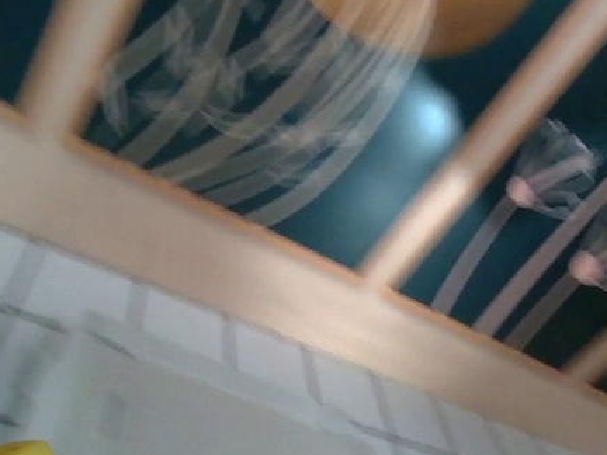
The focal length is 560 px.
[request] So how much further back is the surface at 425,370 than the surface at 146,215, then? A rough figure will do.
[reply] The surface at 425,370 sits 0.15 m further back.
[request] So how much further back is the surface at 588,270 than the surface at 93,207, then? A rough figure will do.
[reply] The surface at 588,270 sits 0.11 m further back.
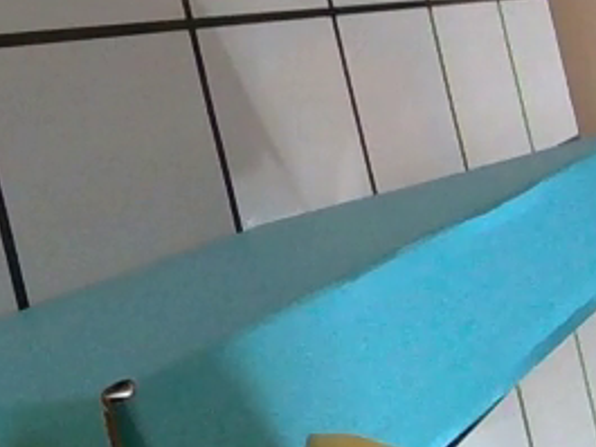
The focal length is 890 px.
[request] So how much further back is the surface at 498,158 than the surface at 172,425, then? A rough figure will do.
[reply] The surface at 498,158 sits 0.44 m further back.
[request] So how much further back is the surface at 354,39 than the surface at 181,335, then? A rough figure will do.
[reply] The surface at 354,39 sits 0.29 m further back.
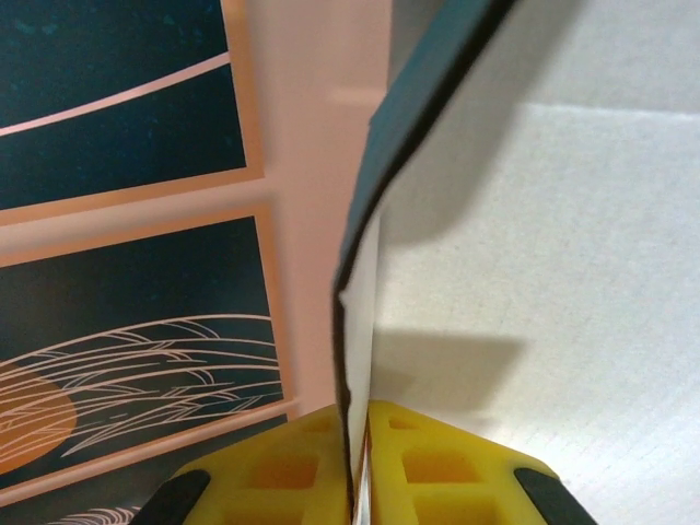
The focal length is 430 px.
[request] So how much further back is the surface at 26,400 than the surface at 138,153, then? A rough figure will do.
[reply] The surface at 26,400 sits 0.12 m further back.
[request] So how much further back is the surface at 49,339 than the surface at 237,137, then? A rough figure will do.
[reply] The surface at 49,339 sits 0.06 m further back.
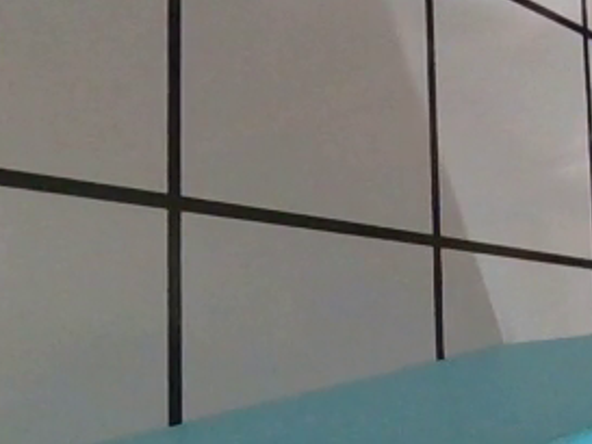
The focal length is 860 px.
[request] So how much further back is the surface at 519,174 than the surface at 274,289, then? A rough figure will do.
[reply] The surface at 519,174 sits 0.08 m further back.
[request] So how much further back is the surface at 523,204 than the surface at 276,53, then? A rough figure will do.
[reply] The surface at 523,204 sits 0.07 m further back.
